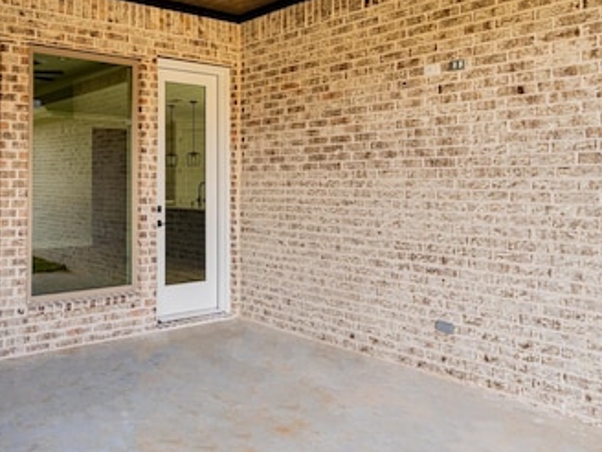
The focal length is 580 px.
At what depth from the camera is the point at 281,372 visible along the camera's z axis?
15.1 ft

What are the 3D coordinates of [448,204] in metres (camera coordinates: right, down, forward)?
(1.06, -0.18, 4.57)

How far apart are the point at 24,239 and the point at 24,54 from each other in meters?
1.57

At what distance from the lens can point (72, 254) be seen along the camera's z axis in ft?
16.4

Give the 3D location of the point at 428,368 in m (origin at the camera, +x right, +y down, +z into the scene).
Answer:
(0.92, 1.05, 4.76)

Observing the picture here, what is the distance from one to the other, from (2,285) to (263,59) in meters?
3.32

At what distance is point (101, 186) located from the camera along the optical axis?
5224 millimetres

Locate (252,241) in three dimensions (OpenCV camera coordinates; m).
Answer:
(-0.52, 0.15, 6.08)

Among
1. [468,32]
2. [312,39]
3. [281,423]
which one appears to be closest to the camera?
[281,423]

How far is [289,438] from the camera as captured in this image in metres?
3.47

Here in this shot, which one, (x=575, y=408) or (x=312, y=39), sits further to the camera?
(x=312, y=39)

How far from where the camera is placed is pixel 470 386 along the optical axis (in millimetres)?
4507

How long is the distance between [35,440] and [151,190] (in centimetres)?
278

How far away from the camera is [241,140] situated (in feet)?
20.3

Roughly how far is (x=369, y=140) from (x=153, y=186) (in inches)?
82.7

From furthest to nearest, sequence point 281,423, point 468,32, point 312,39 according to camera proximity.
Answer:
point 312,39, point 468,32, point 281,423

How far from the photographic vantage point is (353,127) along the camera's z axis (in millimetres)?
5149

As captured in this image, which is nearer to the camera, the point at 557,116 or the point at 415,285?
the point at 557,116

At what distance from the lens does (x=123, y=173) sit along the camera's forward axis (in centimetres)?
538

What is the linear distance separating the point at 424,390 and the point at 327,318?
1.25 m

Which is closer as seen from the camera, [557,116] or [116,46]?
[557,116]

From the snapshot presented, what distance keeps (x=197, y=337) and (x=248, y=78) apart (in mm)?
2704

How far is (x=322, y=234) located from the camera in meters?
5.44
